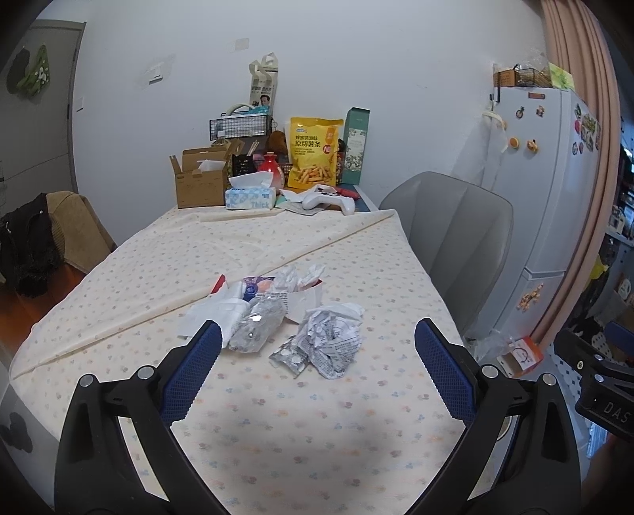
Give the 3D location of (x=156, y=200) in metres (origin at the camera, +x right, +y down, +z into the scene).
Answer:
(-0.891, -0.295, 1.118)

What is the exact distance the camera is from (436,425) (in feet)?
0.61

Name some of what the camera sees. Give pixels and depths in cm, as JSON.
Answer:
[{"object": "table", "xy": [277, 436], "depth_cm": 18.1}]

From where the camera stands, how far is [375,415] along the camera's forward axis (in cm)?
20.5

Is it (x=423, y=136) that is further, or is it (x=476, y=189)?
(x=423, y=136)

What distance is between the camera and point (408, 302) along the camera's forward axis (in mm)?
369

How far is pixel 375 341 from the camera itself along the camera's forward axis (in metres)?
0.30

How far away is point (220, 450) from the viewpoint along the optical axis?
0.16 meters

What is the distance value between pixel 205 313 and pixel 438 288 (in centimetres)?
67.6

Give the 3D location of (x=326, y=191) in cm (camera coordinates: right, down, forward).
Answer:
(3.1, -19.7, 75.7)

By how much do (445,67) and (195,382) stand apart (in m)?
1.43

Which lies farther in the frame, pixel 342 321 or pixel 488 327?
pixel 488 327

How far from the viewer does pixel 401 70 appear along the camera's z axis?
0.87m

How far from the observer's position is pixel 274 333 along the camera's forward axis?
0.984 feet

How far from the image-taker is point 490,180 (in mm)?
969

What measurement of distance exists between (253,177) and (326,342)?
55.7 cm

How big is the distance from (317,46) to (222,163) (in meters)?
0.75

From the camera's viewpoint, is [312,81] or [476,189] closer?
[476,189]
